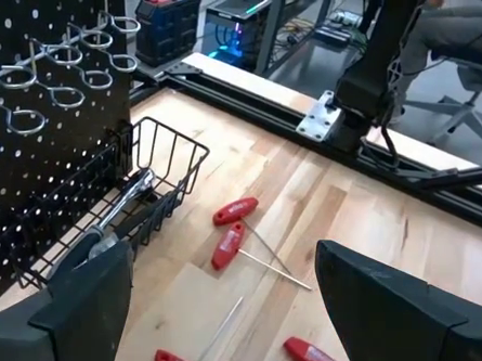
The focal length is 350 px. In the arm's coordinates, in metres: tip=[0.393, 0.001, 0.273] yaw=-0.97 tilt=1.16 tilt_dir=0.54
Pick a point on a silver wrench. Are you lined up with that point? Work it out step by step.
Silver wrench: at (124, 201)
Spot straight below the gripper: below the picture
Gap right in the picture ≈ -0.076 m
Gap up in the picture ≈ 0.259 m
Picture right, in the arm's axes = (cos(yaw), sin(yaw)) = (cos(-0.97), sin(-0.97)) = (0.565, -0.825)
Picture up, in the arm's axes = (-sin(yaw), cos(yaw)) = (0.825, 0.565)
Move = gap right × picture right + gap up × picture up = -0.076 × (0.565, -0.825) + 0.259 × (0.825, 0.565) = (0.171, 0.209) m
Goal = tip + move = (0.393, 0.001) + (0.171, 0.209) = (0.564, 0.210) m
Length of the move = √(0.171² + 0.209²) = 0.270 m
Lined up (within 0.02 m)? 0.270 ≥ 0.02, so no
